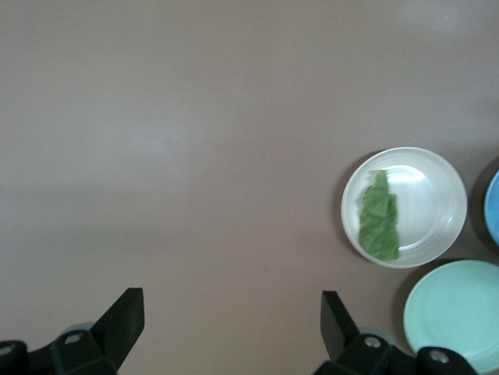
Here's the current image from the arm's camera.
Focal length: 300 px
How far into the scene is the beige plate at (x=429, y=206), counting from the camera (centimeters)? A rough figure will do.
It's about 50 centimeters away.
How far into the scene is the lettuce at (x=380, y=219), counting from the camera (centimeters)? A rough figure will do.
It's about 49 centimeters away.
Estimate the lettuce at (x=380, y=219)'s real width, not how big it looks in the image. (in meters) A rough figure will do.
roughly 0.06 meters
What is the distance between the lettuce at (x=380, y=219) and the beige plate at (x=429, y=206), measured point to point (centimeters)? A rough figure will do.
Roughly 9 centimeters in a straight line.
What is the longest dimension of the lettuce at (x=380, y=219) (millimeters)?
Around 142 millimeters, longest side.
